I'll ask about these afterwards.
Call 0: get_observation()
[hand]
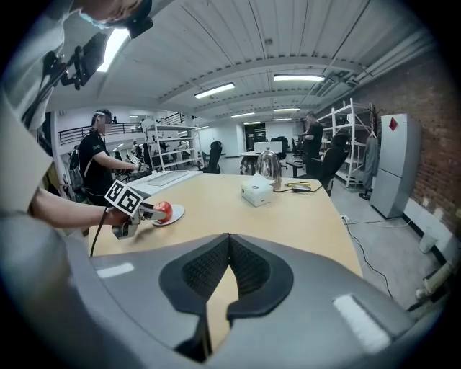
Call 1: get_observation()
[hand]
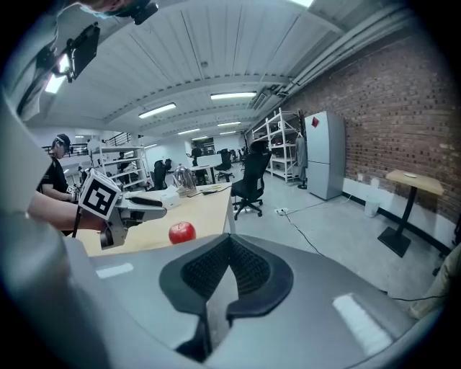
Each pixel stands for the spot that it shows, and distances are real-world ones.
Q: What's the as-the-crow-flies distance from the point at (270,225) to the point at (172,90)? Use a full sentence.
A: From the point at (270,225) to the point at (172,90) it is 345 cm.
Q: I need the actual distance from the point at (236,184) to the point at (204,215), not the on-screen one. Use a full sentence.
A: distance from the point at (236,184) to the point at (204,215) is roughly 147 cm
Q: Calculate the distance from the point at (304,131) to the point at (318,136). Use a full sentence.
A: The distance of the point at (304,131) from the point at (318,136) is about 65 cm.
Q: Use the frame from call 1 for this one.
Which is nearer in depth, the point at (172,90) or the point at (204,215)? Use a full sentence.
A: Comparing how far the point at (172,90) and the point at (204,215) are from the camera, the nearer is the point at (204,215).
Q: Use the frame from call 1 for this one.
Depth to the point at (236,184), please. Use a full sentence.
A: The picture puts the point at (236,184) at a depth of 192 cm.
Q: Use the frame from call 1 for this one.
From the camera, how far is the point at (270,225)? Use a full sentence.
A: The point at (270,225) lies at roughly 137 cm from the camera.
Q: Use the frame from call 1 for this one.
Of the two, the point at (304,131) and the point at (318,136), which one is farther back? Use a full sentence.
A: Comparing the point at (318,136) and the point at (304,131), the more distant object is the point at (304,131).
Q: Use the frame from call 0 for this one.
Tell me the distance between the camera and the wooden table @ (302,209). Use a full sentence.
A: The wooden table @ (302,209) is at a depth of 39 cm.
